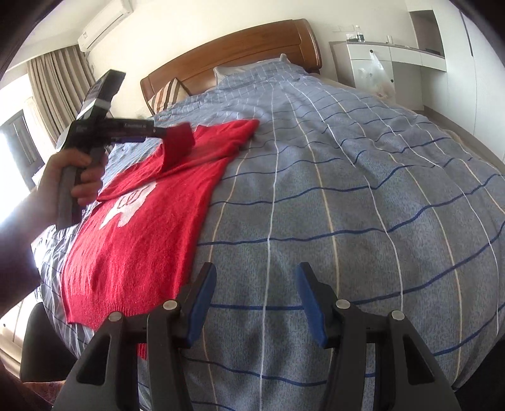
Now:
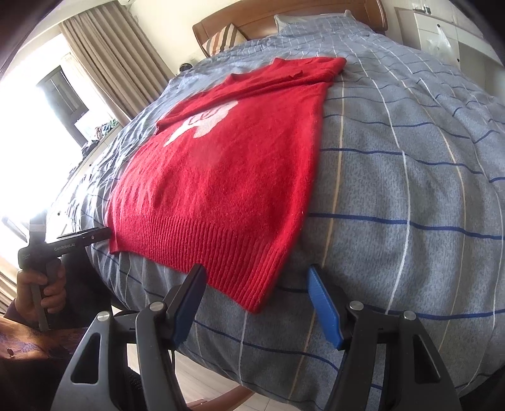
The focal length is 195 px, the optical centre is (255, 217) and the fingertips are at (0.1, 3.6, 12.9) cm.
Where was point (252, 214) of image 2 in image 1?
[150, 303]
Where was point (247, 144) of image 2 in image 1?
[150, 239]
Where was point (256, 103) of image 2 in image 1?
[166, 189]
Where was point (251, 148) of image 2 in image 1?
[151, 244]
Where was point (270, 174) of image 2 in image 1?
[159, 270]
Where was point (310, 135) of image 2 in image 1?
[189, 232]
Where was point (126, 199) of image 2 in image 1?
[74, 278]
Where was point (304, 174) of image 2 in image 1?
[179, 273]
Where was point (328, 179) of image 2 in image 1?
[199, 273]
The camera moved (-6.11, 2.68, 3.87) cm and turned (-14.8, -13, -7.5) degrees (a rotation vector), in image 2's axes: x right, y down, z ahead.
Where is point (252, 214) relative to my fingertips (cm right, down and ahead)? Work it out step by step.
Match in image 1: (150, 303)
Lens distortion: too large to triangulate
Estimated depth: about 13.3 cm
Right of the camera = (x - centre x) * depth / focal length = (252 - 255) * 13.3 / 195 = -0.2 cm
Down from the camera = (y - centre y) * depth / focal length = (214 - 217) * 13.3 / 195 = -0.2 cm
From the fingertips = (right, down, depth) - fingertips = (-0.2, -0.2, 13.3) - (0.1, 3.6, 12.9) = (-0.3, -3.8, 0.4) cm
Between the fingers? no
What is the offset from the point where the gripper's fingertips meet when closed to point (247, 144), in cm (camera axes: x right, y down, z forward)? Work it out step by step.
Match in image 1: (150, 239)
Lens distortion: too large to triangulate
Estimated depth: about 16.9 cm
Right of the camera: about -0.7 cm
Down from the camera: about -6.6 cm
From the fingertips = (right, down, depth) - fingertips = (-0.7, -6.6, 16.9) - (0.1, 3.6, 12.9) = (-0.8, -10.2, 4.0) cm
Between the fingers? no
